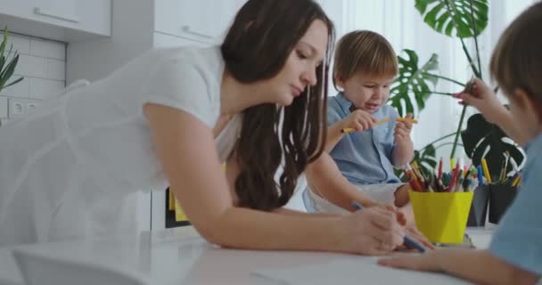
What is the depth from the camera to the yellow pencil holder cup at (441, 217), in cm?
106.0
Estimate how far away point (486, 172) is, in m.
1.49
